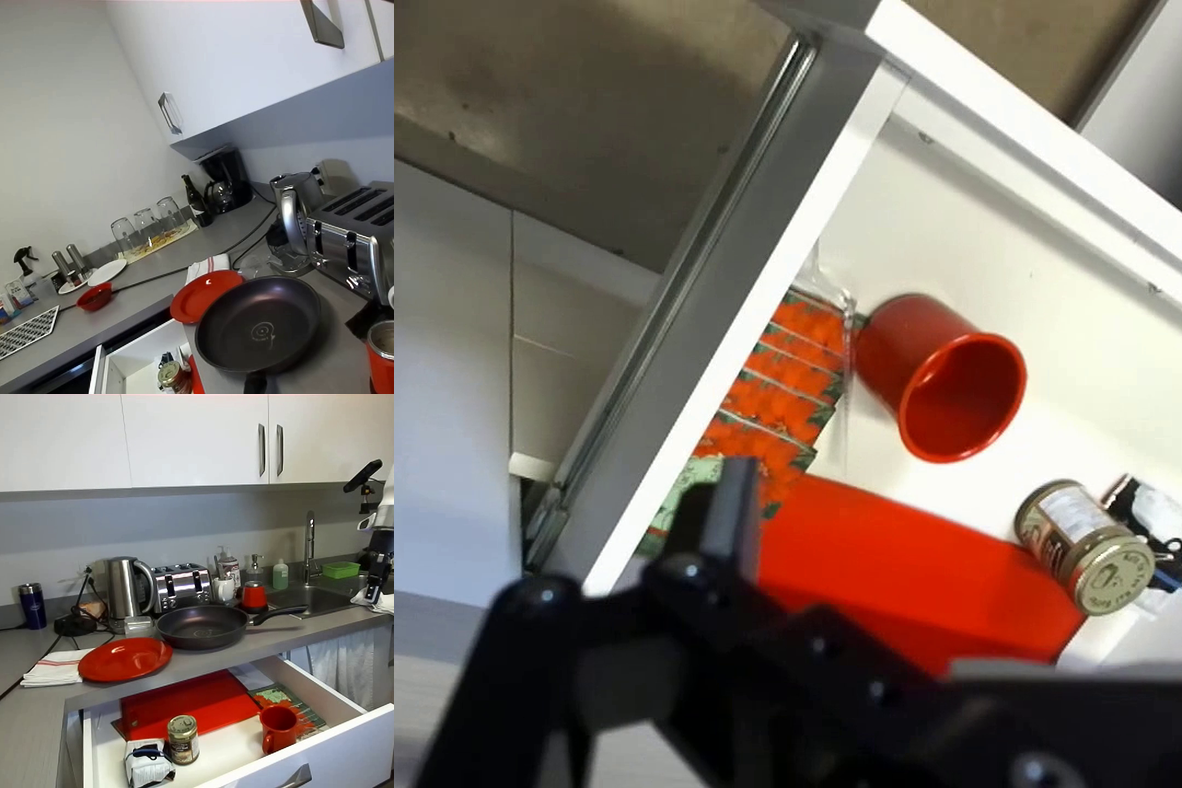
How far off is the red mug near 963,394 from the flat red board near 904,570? About 174 mm.
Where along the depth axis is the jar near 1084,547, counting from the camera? About 621 mm.
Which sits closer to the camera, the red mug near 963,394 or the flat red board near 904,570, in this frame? The red mug.
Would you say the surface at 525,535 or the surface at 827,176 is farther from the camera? The surface at 525,535.
